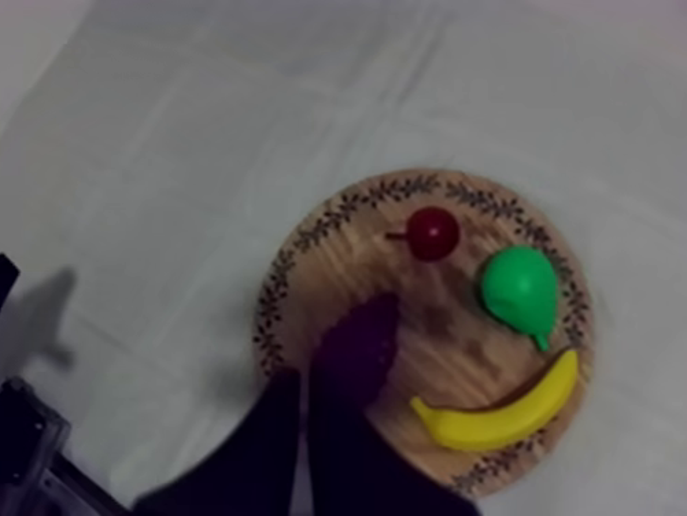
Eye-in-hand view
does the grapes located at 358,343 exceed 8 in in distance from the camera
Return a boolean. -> True
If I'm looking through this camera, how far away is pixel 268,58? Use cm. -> 56.8
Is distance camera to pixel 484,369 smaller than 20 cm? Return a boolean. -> False
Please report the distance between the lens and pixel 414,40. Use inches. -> 21.4
